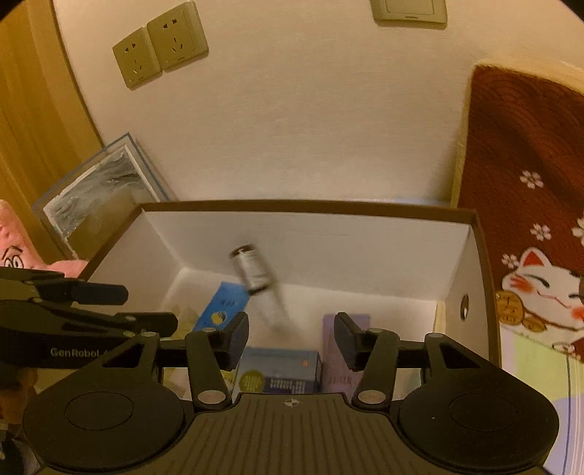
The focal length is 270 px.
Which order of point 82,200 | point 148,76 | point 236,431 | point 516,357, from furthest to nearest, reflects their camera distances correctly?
1. point 82,200
2. point 148,76
3. point 516,357
4. point 236,431

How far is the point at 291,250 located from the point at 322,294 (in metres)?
0.06

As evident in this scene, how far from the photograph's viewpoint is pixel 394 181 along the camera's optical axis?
0.35m

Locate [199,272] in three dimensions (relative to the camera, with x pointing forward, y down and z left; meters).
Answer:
(0.347, 0.025, 0.122)

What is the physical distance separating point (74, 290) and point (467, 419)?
243 mm

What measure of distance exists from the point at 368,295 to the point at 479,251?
0.14 metres

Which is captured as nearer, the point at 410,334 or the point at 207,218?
the point at 410,334

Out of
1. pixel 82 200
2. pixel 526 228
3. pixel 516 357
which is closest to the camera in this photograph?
pixel 526 228

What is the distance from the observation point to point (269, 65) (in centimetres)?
27.8

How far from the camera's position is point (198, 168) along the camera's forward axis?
1.390 feet

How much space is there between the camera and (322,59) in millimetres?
259

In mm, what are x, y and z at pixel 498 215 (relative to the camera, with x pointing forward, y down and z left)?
(153, -27, -147)

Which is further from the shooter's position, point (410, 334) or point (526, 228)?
point (410, 334)

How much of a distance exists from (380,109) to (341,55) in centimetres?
8.2

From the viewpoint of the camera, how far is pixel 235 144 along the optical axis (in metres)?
0.38

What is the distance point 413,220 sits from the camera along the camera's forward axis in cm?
18.4

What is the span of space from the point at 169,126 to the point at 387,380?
0.45 meters

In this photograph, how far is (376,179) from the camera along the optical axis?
1.182ft

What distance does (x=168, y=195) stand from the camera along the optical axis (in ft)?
1.52

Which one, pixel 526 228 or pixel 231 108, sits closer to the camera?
pixel 526 228

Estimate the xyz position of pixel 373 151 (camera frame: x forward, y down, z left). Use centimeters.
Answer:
(33.0, -13.4, -10.8)

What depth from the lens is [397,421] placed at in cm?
4.9

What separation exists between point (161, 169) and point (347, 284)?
38.8 centimetres
